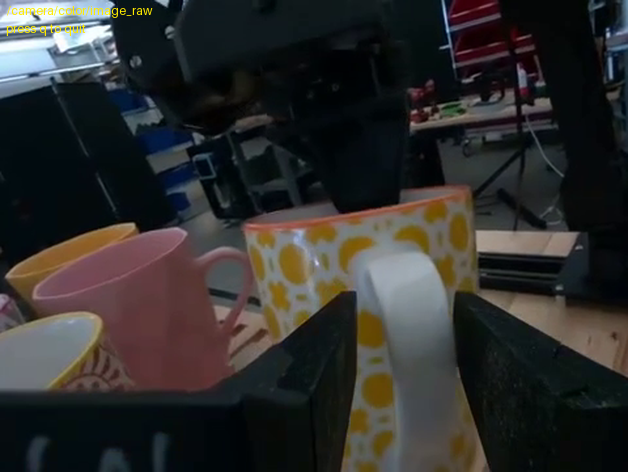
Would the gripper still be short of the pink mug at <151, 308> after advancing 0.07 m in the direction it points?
yep
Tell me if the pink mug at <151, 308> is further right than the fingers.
nope
